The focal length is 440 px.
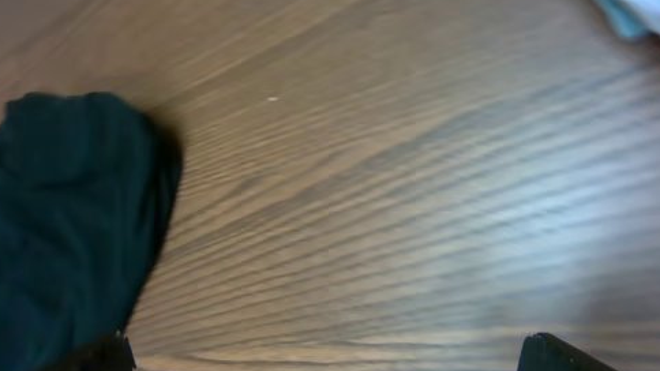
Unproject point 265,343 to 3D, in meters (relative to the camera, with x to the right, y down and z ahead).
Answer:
(-0.044, 0.108, 0.300)

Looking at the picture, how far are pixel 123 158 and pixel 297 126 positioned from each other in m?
0.15

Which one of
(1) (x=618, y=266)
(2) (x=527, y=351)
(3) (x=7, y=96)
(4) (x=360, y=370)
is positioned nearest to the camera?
(2) (x=527, y=351)

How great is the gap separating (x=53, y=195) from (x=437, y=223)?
13.24 inches

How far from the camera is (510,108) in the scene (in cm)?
24.3

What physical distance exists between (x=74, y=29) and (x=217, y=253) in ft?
1.07

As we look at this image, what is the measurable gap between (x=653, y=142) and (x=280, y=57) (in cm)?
23.6

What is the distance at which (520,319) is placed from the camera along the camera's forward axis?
8.89 inches

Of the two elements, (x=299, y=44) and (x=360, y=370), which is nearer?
(x=360, y=370)

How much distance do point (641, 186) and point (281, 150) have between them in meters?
0.21

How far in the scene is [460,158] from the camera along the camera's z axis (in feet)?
0.83

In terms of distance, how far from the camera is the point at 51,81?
1.595 feet

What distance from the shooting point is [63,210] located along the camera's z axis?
1.259 ft

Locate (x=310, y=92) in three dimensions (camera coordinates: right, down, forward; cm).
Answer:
(-1.4, -6.5, 31.1)

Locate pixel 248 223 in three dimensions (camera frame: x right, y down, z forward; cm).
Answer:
(-5.9, 2.7, 32.1)

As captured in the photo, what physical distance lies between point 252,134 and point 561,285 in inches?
8.81

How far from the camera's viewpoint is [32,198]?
397mm

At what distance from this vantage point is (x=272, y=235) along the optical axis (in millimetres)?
310

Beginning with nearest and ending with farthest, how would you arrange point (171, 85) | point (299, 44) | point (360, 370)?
point (360, 370) → point (299, 44) → point (171, 85)

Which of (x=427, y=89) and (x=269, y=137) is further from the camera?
(x=269, y=137)

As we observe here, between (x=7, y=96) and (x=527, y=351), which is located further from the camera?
(x=7, y=96)

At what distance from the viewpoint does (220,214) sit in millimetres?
336

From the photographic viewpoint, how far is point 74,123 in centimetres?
37.0
